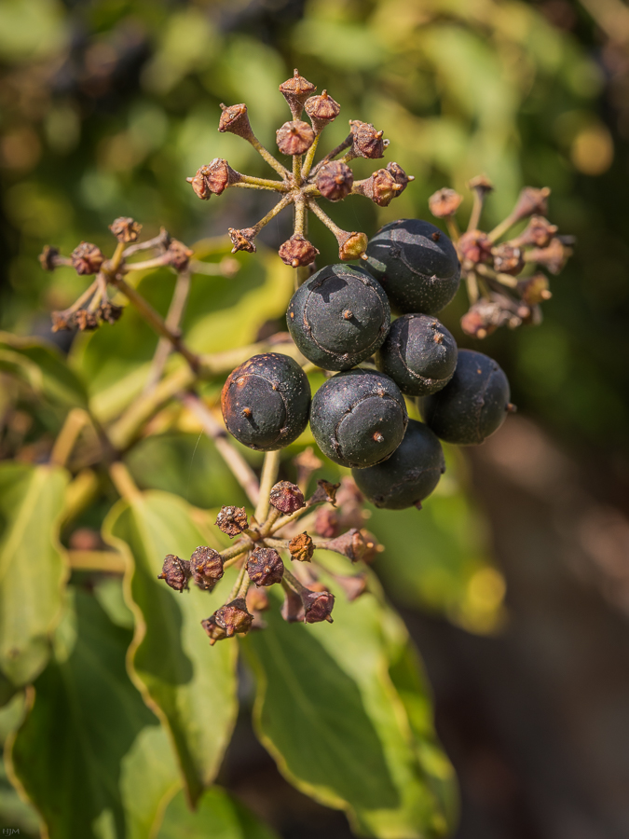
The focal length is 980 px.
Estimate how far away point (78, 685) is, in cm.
11.9
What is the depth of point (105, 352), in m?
0.137
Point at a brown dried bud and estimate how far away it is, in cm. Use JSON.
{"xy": [213, 179], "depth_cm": 7.8}
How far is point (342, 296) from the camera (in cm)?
7.6
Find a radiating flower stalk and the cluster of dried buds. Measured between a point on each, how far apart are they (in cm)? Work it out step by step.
Radiating flower stalk: pixel (503, 259), depth ≈ 9.6 cm
Cluster of dried buds: pixel (305, 172), depth ≈ 7.8 cm
Offset in the image plane ≈ 2.0 cm
Depth offset = 9.6 - 7.8 = 1.8 cm
Total distance = √(offset in the image plane² + depth offset²) = √(2.0² + 1.8²) = 2.7 cm
